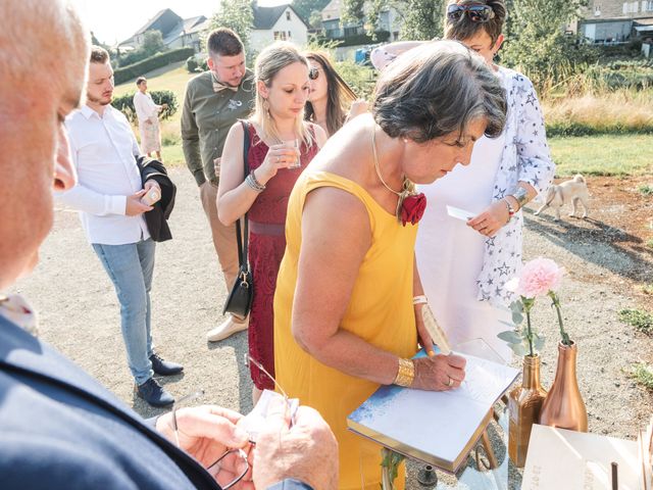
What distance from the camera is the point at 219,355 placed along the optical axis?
4.09m

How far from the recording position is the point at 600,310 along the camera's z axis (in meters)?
4.39

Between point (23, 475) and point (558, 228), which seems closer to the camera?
point (23, 475)

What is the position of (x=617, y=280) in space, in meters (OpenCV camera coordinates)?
(2.77, 0.33, 4.89)

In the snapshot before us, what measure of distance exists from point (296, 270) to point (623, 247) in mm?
5052

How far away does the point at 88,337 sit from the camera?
177 inches

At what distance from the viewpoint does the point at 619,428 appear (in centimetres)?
304

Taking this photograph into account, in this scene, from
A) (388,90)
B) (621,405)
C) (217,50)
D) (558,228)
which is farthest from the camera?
(558,228)

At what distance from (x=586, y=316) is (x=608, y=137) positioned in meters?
7.82

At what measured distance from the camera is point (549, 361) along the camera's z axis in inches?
146

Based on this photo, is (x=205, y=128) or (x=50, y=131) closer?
(x=50, y=131)

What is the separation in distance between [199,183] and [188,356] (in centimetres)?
153

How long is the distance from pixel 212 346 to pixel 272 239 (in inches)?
76.7

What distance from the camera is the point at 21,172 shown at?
60cm

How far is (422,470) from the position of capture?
2.62m

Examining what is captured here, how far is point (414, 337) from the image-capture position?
1785mm

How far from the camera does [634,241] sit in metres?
5.64

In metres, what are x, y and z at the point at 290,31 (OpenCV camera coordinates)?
(-4.81, -28.40, 68.38)

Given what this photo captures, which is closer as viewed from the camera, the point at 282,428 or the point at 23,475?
the point at 23,475

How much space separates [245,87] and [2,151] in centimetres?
391

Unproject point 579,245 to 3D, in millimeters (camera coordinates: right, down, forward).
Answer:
(2804, 6, 5715)

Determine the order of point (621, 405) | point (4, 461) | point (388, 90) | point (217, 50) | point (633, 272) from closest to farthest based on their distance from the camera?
point (4, 461) → point (388, 90) → point (621, 405) → point (217, 50) → point (633, 272)

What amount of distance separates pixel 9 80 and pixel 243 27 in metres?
34.3
